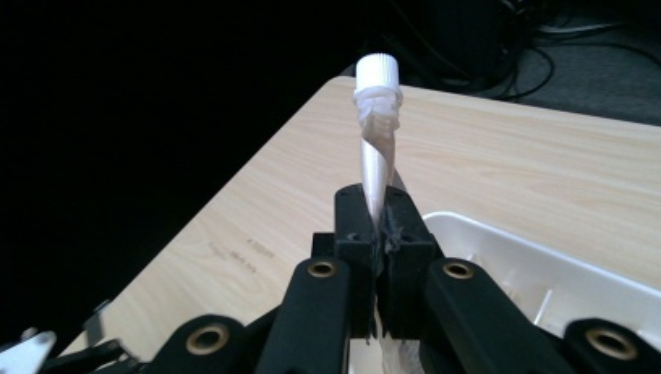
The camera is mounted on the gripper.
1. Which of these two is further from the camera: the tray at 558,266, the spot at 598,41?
It would be the spot at 598,41.
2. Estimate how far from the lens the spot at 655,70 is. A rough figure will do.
That's 117 cm.
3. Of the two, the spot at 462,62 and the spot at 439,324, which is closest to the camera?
The spot at 439,324 is nearer.
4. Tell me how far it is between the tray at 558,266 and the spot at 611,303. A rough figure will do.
The distance is about 3 cm.
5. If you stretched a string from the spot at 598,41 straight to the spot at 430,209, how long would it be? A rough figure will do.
It comes to 148 cm.
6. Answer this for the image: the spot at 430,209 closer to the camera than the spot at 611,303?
no
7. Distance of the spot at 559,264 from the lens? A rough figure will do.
Close to 21 cm.
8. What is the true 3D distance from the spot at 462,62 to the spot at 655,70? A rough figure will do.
It's about 62 cm.
